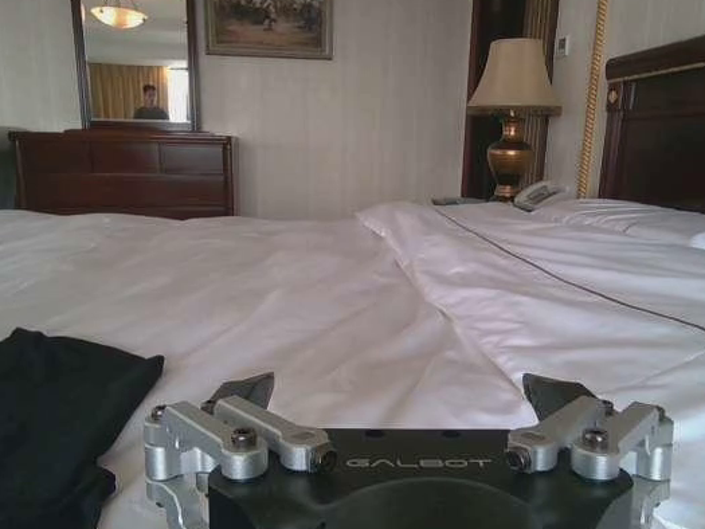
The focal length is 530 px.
From the viewpoint of this shot, is the shirt at (19, 422) under 30 cm away?
Options: No | Yes
No
From the viewpoint of this shot, is point (474, 40) under 540 cm away?
Options: Yes | No
Yes
From the viewpoint of this shot, is point (361, 12) under 720 cm away?
Options: No | Yes
Yes
From the viewpoint of this shot, is point (694, 58) under 320 cm away?
Options: Yes | No
Yes
